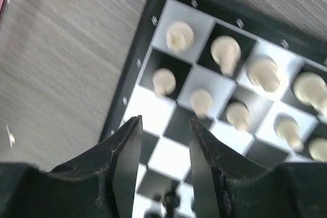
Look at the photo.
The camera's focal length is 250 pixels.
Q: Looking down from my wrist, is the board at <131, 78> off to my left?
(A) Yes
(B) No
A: A
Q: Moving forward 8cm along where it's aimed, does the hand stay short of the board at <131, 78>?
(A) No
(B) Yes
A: A
